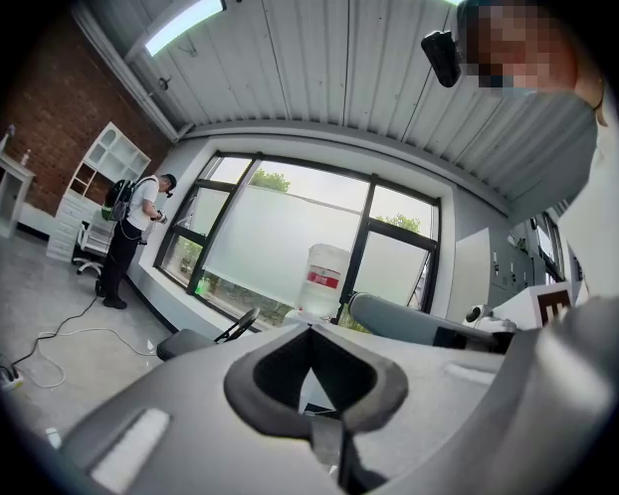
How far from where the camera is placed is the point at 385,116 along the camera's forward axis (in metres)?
1.15

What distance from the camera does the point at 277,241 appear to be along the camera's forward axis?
1588mm

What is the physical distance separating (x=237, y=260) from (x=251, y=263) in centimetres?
17.9

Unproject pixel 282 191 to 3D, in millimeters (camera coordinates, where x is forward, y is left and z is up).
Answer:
(1752, 331, 684)

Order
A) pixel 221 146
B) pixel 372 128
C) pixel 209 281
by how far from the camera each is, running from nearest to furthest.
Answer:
pixel 372 128, pixel 209 281, pixel 221 146

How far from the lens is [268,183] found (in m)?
1.82

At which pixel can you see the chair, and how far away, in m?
[200, 340], 0.741 m

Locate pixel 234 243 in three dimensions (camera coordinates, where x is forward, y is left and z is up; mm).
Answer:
(1634, 866, 53)

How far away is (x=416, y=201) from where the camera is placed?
1593mm

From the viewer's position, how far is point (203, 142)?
179.6cm

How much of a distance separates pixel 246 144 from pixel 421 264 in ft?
8.83

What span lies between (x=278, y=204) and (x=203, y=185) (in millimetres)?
1262

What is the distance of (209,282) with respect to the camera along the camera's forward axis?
61.54 inches

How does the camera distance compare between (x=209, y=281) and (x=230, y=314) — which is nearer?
(x=230, y=314)

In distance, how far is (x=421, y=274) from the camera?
1.41 meters

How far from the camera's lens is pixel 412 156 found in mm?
1263

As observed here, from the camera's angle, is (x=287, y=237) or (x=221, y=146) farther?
(x=221, y=146)

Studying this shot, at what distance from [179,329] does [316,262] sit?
1.50m
